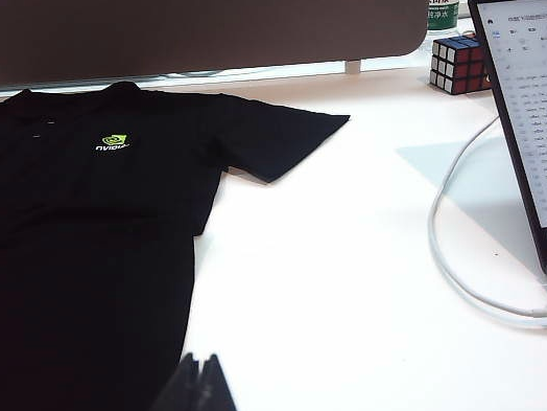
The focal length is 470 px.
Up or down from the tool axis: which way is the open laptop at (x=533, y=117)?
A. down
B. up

A

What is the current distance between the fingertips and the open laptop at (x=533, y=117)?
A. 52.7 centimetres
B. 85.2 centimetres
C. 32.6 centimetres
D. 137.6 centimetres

C

